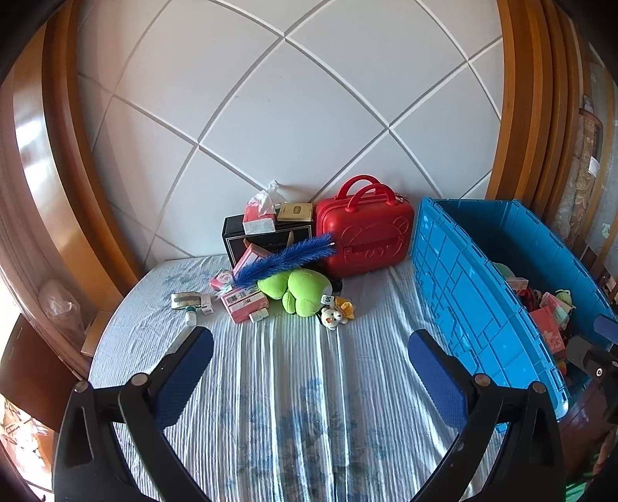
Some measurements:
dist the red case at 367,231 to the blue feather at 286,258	23.6 cm
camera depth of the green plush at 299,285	62.9 cm
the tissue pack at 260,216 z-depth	62.9 cm
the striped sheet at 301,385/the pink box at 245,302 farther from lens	The pink box
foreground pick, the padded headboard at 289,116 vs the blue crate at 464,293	The blue crate
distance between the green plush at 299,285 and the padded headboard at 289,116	48.8 cm
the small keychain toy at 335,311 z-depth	61.6 cm
